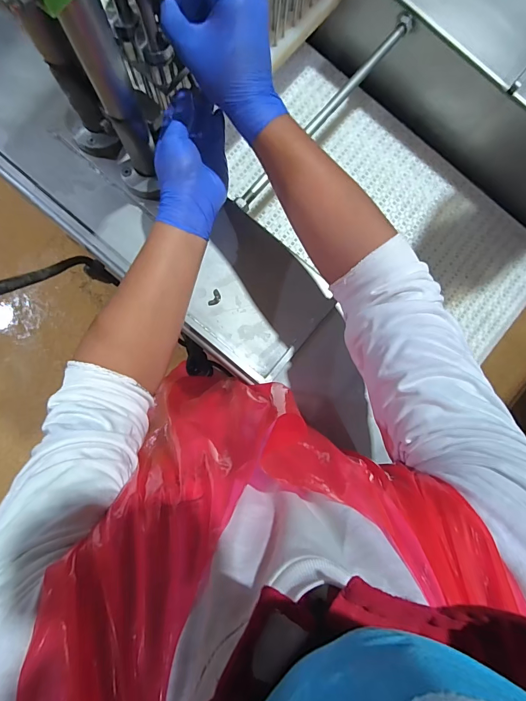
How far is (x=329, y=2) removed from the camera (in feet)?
1.930

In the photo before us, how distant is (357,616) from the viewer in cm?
15.3

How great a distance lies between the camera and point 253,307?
1.684 feet

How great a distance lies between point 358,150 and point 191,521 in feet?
2.346

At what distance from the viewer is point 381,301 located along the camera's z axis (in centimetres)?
34.9

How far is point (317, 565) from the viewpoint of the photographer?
0.608ft

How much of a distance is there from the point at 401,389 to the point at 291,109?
63.7 centimetres

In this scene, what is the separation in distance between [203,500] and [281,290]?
33.0 centimetres

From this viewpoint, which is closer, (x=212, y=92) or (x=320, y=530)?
(x=320, y=530)

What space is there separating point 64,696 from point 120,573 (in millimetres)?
52

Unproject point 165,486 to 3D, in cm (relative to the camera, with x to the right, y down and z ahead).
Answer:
(-7.1, 9.9, 26.8)

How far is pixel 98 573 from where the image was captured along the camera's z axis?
20.1 cm

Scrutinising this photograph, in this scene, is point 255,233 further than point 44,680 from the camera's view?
Yes

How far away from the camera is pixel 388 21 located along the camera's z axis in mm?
597

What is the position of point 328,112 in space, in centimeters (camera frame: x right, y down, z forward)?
(10.1, -36.5, 56.3)

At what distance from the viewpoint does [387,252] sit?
13.55 inches

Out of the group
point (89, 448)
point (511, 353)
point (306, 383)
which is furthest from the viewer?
point (511, 353)

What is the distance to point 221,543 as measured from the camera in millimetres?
214

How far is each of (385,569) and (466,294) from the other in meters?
0.631

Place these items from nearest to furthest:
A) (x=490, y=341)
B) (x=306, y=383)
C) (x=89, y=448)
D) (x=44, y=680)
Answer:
(x=44, y=680)
(x=89, y=448)
(x=306, y=383)
(x=490, y=341)

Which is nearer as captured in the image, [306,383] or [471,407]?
[471,407]

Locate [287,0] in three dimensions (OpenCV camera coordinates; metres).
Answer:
(0.036, -0.508, 0.532)

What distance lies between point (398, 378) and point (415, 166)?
0.577 metres
